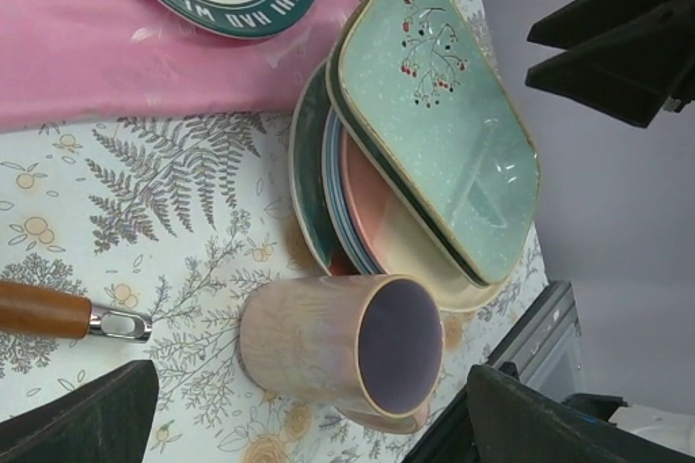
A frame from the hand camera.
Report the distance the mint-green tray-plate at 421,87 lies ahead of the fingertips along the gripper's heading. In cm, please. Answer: 27.5
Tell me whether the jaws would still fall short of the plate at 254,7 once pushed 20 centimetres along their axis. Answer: Yes.
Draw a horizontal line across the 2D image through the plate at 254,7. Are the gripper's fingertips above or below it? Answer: Below.
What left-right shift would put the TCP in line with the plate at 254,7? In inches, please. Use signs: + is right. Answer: -1.7
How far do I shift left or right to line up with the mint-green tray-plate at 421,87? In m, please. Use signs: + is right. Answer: 0.074
